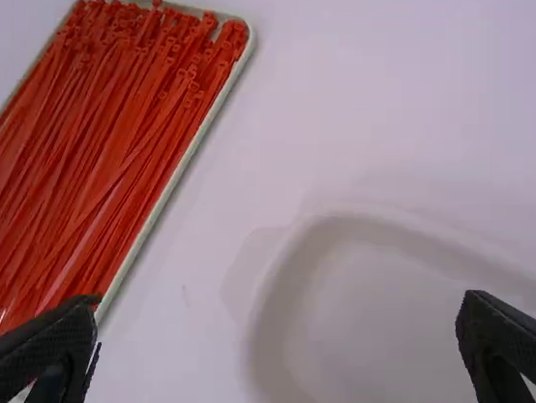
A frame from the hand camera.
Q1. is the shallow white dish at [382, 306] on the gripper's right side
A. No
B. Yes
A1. B.

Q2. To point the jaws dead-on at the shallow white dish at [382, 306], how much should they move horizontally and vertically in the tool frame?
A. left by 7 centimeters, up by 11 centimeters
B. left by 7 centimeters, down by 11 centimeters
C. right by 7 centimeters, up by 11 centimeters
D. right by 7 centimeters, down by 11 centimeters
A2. D.

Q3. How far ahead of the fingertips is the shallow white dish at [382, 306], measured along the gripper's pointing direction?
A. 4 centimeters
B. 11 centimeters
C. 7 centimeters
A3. B.

